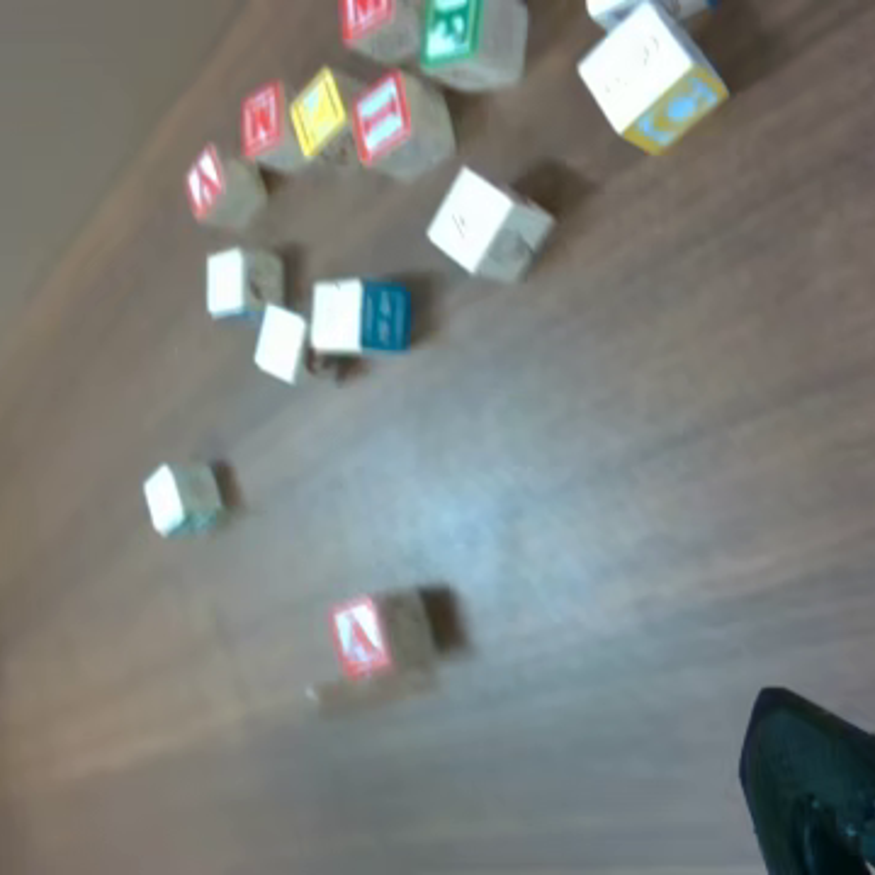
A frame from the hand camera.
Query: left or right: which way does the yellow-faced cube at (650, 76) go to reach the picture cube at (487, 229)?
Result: left
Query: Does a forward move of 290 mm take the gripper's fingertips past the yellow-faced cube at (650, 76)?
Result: Yes.
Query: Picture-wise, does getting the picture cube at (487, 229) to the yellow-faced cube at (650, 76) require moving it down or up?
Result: up
